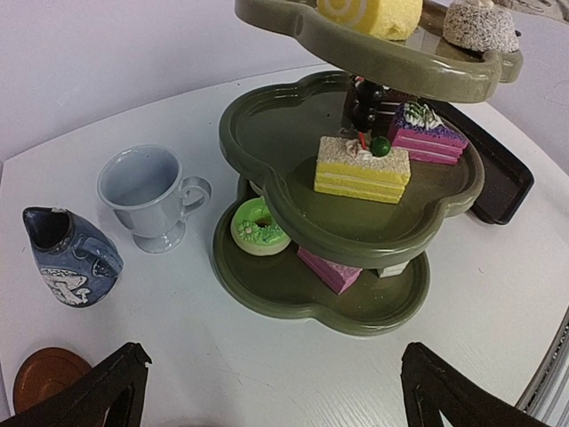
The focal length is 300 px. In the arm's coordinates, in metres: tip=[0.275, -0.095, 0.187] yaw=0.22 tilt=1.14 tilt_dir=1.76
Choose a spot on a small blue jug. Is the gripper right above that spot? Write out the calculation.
Small blue jug: at (67, 253)
Spot straight below the gripper: (259, 399)
Error right in the picture ≈ -0.183 m
Error up in the picture ≈ 0.095 m
Picture right, in the arm's axes = (cos(yaw), sin(yaw)) = (cos(0.22), sin(0.22)) = (0.976, 0.218)
Picture up, in the arm's axes = (-sin(yaw), cos(yaw)) = (-0.218, 0.976)
Move = error right × picture right + error up × picture up = -0.183 × (0.976, 0.218) + 0.095 × (-0.218, 0.976) = (-0.199, 0.053) m
Target = tip + move = (0.275, -0.095) + (-0.199, 0.053) = (0.076, -0.042) m
Distance to move = √((-0.199)² + 0.053²) = 0.206 m
Lined up (within 0.02 m)? 0.206 ≥ 0.02, so no
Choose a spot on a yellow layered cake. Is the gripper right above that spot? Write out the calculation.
Yellow layered cake: at (362, 169)
Spot straight below the gripper: (259, 399)
Error right in the picture ≈ 0.059 m
Error up in the picture ≈ 0.126 m
Picture right, in the arm's axes = (cos(yaw), sin(yaw)) = (cos(0.22), sin(0.22)) = (0.976, 0.218)
Picture up, in the arm's axes = (-sin(yaw), cos(yaw)) = (-0.218, 0.976)
Move = error right × picture right + error up × picture up = 0.059 × (0.976, 0.218) + 0.126 × (-0.218, 0.976) = (0.030, 0.136) m
Target = tip + move = (0.275, -0.095) + (0.030, 0.136) = (0.305, 0.041) m
Distance to move = √(0.030² + 0.136²) = 0.139 m
Lined up (within 0.02 m)? 0.139 ≥ 0.02, so no
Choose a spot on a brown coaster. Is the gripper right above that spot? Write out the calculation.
Brown coaster: at (44, 378)
Spot straight below the gripper: (259, 399)
Error right in the picture ≈ -0.217 m
Error up in the picture ≈ -0.017 m, ignoring height (the point only appears above the landing spot because of the viewpoint)
Picture right, in the arm's axes = (cos(yaw), sin(yaw)) = (cos(0.22), sin(0.22)) = (0.976, 0.218)
Picture up, in the arm's axes = (-sin(yaw), cos(yaw)) = (-0.218, 0.976)
Move = error right × picture right + error up × picture up = -0.217 × (0.976, 0.218) + (-0.017) × (-0.218, 0.976) = (-0.208, -0.064) m
Target = tip + move = (0.275, -0.095) + (-0.208, -0.064) = (0.067, -0.159) m
Distance to move = √((-0.208)² + (-0.064)²) = 0.218 m
Lined up (within 0.02 m)? 0.218 ≥ 0.02, so no
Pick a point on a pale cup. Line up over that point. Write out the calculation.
Pale cup: at (147, 191)
Spot straight below the gripper: (259, 399)
Error right in the picture ≈ -0.135 m
Error up in the picture ≈ 0.200 m
Picture right, in the arm's axes = (cos(yaw), sin(yaw)) = (cos(0.22), sin(0.22)) = (0.976, 0.218)
Picture up, in the arm's axes = (-sin(yaw), cos(yaw)) = (-0.218, 0.976)
Move = error right × picture right + error up × picture up = -0.135 × (0.976, 0.218) + 0.200 × (-0.218, 0.976) = (-0.175, 0.166) m
Target = tip + move = (0.275, -0.095) + (-0.175, 0.166) = (0.100, 0.071) m
Distance to move = √((-0.175)² + 0.166²) = 0.241 m
Lined up before the move (within 0.02 m)? 0.241 ≥ 0.02, so no
